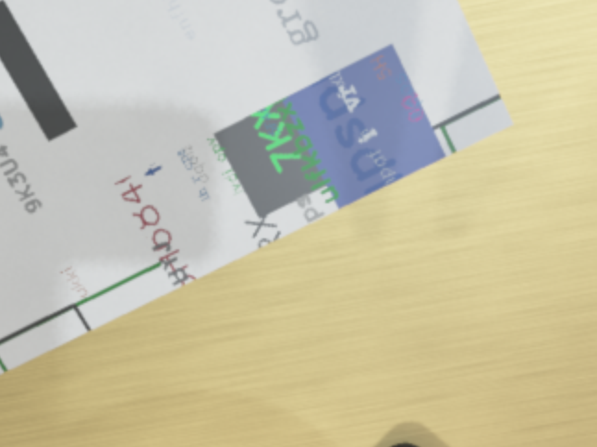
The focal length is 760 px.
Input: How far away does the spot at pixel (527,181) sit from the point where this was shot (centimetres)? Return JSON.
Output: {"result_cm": 14.9}
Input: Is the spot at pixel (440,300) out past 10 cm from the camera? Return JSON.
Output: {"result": true}
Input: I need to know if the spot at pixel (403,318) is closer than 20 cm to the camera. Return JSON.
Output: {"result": true}
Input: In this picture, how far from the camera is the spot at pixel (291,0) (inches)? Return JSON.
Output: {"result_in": 5.8}
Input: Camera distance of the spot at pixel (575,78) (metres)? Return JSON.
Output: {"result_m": 0.144}
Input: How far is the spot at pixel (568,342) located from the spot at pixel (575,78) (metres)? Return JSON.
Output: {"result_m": 0.055}
